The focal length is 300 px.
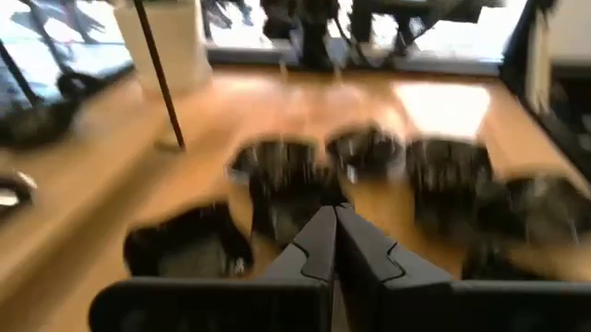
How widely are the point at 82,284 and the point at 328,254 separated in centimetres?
26.3

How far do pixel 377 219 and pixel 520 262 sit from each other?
4.93 inches

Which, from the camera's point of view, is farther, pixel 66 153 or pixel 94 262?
pixel 66 153

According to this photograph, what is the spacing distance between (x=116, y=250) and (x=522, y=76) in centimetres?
66.1

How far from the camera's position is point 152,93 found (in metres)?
0.52

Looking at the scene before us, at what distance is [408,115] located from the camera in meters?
0.48

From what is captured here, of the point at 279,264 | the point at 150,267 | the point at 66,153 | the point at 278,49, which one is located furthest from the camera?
the point at 278,49

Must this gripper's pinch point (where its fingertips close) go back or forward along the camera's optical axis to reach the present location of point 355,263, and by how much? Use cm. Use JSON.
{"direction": "back", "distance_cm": 4.4}

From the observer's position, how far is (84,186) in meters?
0.27

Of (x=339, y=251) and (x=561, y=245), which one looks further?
(x=561, y=245)

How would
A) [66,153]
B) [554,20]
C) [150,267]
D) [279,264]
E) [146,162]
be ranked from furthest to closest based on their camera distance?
[554,20]
[146,162]
[66,153]
[150,267]
[279,264]

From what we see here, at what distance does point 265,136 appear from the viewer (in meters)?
0.43

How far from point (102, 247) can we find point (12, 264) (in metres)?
0.07

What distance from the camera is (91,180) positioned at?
27.4 cm

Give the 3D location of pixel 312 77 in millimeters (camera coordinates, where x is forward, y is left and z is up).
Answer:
(611, -29, 186)

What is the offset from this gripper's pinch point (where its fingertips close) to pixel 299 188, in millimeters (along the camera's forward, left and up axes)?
(195, 9, -1)

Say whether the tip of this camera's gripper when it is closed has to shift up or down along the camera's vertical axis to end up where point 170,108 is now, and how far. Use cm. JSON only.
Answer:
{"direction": "up", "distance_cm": 9.4}

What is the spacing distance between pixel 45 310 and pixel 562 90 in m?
0.78

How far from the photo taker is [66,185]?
0.871 feet

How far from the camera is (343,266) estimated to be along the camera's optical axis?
0.250 ft

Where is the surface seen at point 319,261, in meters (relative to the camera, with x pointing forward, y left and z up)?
(0.065, -0.005, -0.020)

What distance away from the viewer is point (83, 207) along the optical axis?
0.25 m

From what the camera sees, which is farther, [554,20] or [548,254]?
[554,20]

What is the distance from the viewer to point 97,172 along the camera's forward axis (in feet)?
0.93

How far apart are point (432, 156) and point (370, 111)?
170 mm

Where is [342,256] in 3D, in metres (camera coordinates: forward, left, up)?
(0.077, -0.011, -0.023)

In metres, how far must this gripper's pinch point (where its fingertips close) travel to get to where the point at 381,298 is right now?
0.06
